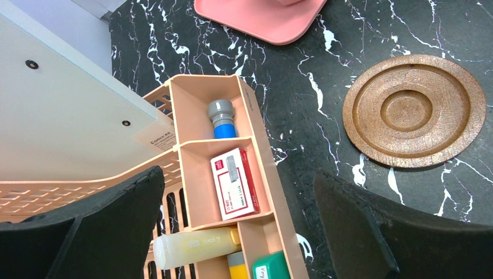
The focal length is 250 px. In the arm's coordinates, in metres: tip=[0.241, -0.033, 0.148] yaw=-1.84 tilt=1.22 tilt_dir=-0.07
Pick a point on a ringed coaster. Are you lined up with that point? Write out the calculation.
Ringed coaster: pixel (415, 107)
Spot straight below the gripper: (301, 191)
Error right in the picture ≈ 0.113 m
Error up in the picture ≈ 0.071 m
Picture right, in the arm's axes = (cos(yaw), sin(yaw)) = (cos(-1.84), sin(-1.84)) = (-0.266, -0.964)
Picture up, in the arm's axes = (-sin(yaw), cos(yaw)) = (0.964, -0.266)
Move = error right × picture right + error up × picture up = 0.113 × (-0.266, -0.964) + 0.071 × (0.964, -0.266) = (0.038, -0.128) m
New position = tip + move = (0.241, -0.033) + (0.038, -0.128) = (0.279, -0.161) m
Distance to move = √(0.038² + (-0.128)²) = 0.134 m
Lined up (within 0.02 m)? 0.134 ≥ 0.02, so no
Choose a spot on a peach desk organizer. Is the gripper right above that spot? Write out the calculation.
Peach desk organizer: pixel (185, 94)
Spot straight below the gripper: (301, 191)
Error right in the picture ≈ -0.112 m
Error up in the picture ≈ 0.112 m
Picture right, in the arm's axes = (cos(yaw), sin(yaw)) = (cos(-1.84), sin(-1.84)) = (-0.266, -0.964)
Picture up, in the arm's axes = (-sin(yaw), cos(yaw)) = (0.964, -0.266)
Move = error right × picture right + error up × picture up = -0.112 × (-0.266, -0.964) + 0.112 × (0.964, -0.266) = (0.138, 0.078) m
New position = tip + move = (0.241, -0.033) + (0.138, 0.078) = (0.379, 0.045) m
Distance to move = √(0.138² + 0.078²) = 0.159 m
Lined up (within 0.02 m)? 0.159 ≥ 0.02, so no
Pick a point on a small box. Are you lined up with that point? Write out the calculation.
Small box: pixel (233, 180)
Spot straight below the gripper: (301, 191)
Error right in the picture ≈ -0.059 m
Error up in the picture ≈ 0.011 m
Picture right, in the arm's axes = (cos(yaw), sin(yaw)) = (cos(-1.84), sin(-1.84)) = (-0.266, -0.964)
Picture up, in the arm's axes = (-sin(yaw), cos(yaw)) = (0.964, -0.266)
Move = error right × picture right + error up × picture up = -0.059 × (-0.266, -0.964) + 0.011 × (0.964, -0.266) = (0.026, 0.054) m
New position = tip + move = (0.241, -0.033) + (0.026, 0.054) = (0.267, 0.021) m
Distance to move = √(0.026² + 0.054²) = 0.060 m
Lined up (within 0.02 m)? 0.060 ≥ 0.02, so no
